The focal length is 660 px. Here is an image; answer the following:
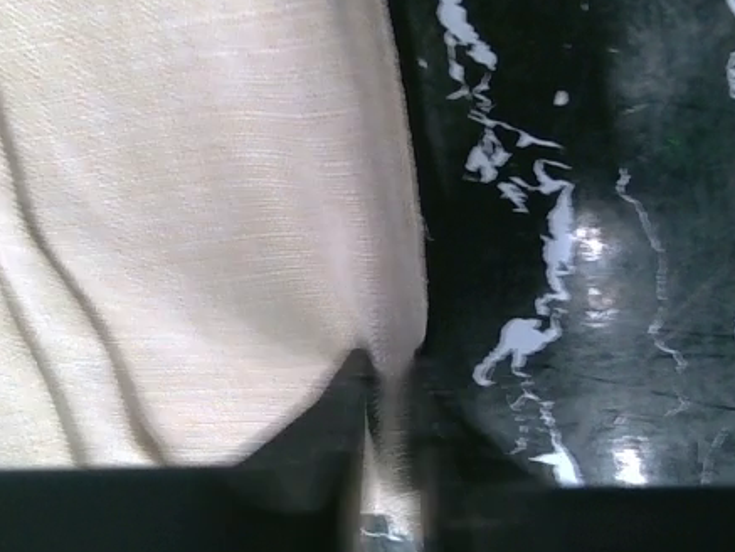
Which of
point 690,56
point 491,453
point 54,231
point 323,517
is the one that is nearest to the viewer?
point 323,517

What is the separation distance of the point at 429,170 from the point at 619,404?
0.228 ft

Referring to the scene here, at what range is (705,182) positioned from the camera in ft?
0.40

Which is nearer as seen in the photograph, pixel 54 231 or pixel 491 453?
pixel 491 453

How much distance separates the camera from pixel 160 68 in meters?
0.13

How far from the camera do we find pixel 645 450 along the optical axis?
150 millimetres

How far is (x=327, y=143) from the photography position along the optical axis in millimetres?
126

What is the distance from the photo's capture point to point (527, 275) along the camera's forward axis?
13.7cm

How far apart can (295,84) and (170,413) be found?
3.42 inches

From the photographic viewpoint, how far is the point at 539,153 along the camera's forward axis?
0.13 m

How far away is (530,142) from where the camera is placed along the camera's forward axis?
0.13 metres

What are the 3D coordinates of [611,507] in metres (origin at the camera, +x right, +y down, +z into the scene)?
(0.012, 0.012, 0.032)

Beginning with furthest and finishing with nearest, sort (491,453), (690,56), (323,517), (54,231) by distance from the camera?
(54,231)
(690,56)
(491,453)
(323,517)

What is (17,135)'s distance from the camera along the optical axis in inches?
5.36

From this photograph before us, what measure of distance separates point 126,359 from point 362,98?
3.30 inches

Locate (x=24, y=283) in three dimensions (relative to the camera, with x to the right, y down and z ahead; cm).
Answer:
(-7.7, 0.2, 15.0)

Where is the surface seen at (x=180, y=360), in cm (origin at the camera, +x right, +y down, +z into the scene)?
(-4.3, 2.0, 15.5)

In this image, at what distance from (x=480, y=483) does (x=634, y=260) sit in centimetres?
7.4

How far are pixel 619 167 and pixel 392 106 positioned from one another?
0.04 m

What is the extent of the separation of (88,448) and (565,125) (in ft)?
0.46

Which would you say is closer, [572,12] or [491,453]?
[491,453]

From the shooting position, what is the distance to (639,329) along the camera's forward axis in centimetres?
13.8

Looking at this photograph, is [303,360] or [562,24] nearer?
[562,24]
